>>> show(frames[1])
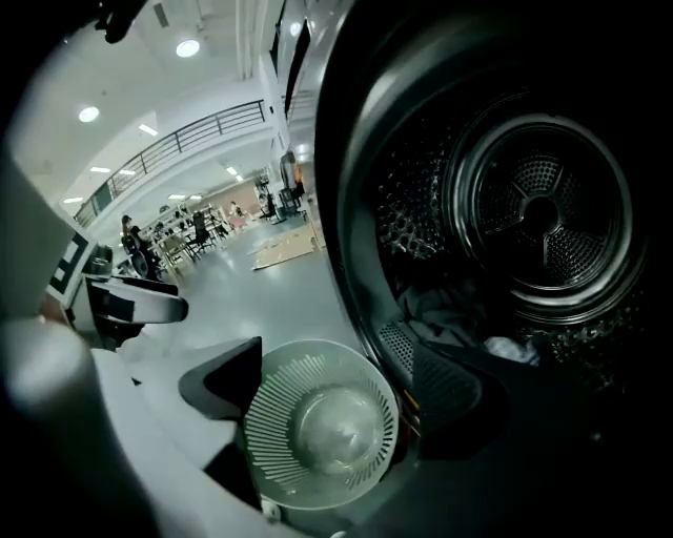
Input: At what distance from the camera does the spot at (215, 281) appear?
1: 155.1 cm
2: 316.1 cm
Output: 1
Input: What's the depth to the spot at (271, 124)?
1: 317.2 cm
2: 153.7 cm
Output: 1
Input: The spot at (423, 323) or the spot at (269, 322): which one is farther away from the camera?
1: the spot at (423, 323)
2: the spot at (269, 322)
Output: 2
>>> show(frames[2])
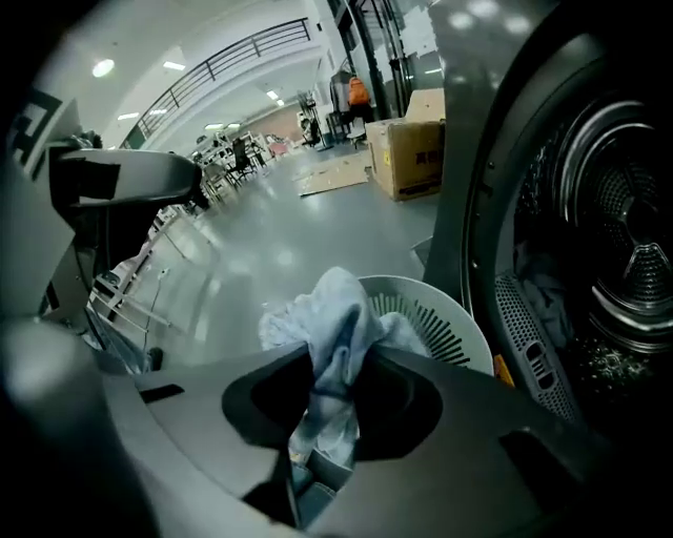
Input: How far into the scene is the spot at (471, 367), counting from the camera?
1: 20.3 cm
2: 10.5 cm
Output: 1
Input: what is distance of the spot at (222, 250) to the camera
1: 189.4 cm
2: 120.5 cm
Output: 2
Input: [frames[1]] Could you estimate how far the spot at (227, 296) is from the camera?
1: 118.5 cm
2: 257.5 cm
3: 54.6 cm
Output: 1
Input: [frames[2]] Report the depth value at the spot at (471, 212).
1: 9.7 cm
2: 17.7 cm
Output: 2
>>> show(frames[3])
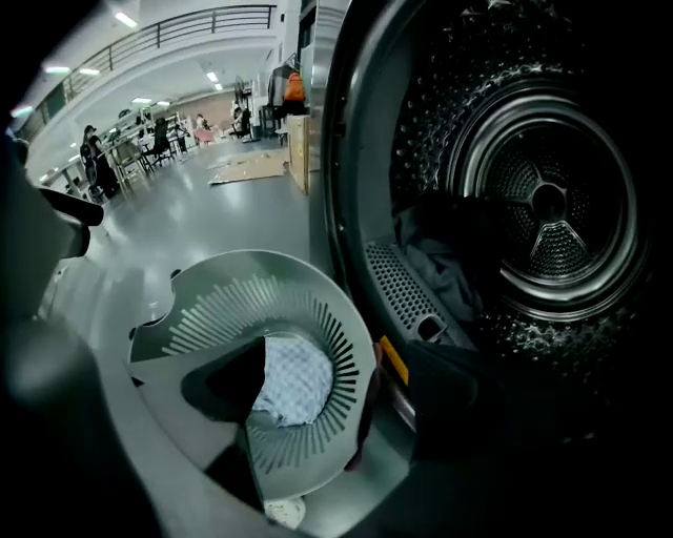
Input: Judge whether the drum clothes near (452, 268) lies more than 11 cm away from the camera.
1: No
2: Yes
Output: 2
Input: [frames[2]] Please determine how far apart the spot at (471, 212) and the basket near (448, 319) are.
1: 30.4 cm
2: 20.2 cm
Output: 2
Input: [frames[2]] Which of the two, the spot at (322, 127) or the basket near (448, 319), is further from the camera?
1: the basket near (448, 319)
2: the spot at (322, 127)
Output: 2
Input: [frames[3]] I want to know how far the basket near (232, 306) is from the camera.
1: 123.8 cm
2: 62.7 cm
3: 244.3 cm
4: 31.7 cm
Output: 4
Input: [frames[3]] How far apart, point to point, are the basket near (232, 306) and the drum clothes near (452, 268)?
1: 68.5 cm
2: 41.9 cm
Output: 2
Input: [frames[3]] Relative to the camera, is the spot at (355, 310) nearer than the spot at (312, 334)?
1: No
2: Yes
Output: 2
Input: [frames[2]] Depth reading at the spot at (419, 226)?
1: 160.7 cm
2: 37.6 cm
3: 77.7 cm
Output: 3
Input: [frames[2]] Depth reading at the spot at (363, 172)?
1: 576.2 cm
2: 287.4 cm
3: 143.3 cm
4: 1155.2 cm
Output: 3
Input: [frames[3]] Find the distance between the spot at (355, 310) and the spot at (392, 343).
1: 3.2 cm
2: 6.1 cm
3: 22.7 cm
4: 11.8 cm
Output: 2
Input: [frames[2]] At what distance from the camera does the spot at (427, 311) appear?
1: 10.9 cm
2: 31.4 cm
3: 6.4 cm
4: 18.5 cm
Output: 2
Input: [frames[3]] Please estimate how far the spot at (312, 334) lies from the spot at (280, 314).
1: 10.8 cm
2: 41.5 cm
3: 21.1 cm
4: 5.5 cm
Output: 1
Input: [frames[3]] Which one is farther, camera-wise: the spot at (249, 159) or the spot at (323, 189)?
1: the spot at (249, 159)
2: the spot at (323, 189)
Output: 1
